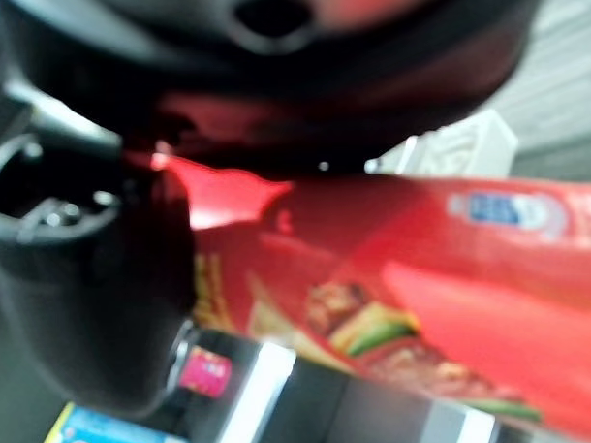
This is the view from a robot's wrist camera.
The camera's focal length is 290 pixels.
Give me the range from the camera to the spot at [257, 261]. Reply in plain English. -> The spot at [257, 261] has a depth from the camera of 0.082 metres.
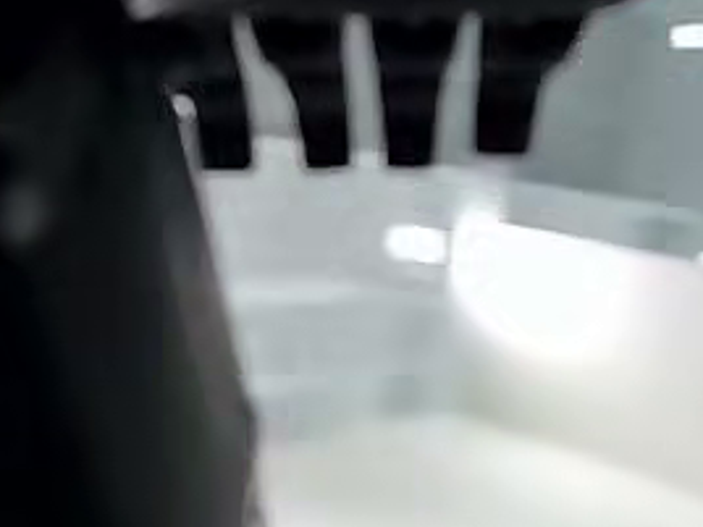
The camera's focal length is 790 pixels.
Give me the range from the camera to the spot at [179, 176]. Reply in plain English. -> The spot at [179, 176] has a depth from the camera of 0.080 metres.
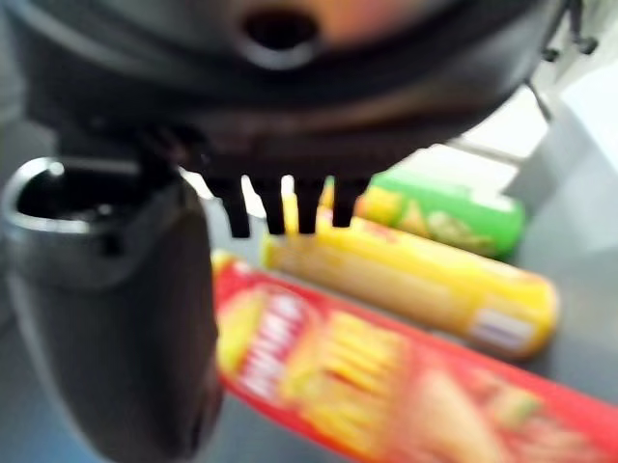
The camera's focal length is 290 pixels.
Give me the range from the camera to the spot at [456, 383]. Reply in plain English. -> The spot at [456, 383] has a depth from the camera of 0.116 metres.
